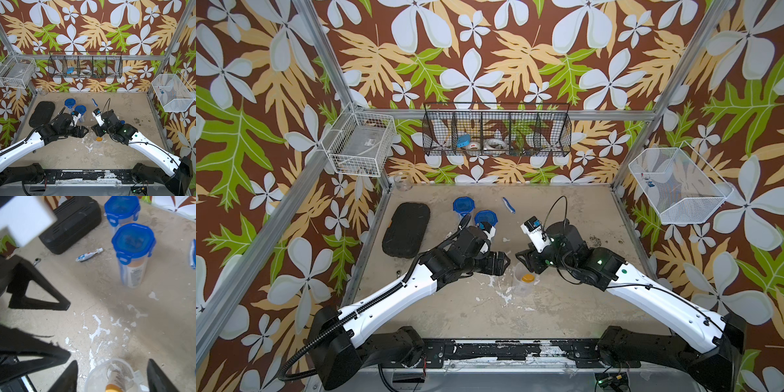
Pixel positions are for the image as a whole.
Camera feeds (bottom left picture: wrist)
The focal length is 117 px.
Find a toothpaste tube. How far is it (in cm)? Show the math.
Pixel: (88, 255)
Edge pixels: (76, 260), (102, 249)
Size in pixels = √((102 - 76)² + (260 - 249)²) = 28 px
Physical size ≈ 10.4 cm
Depth = focal length × physical size / size in pixels = 117 × 10.4 / 28 = 43.5 cm
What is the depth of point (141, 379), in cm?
27.3
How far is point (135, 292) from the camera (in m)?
0.36
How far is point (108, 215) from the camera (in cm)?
28.2
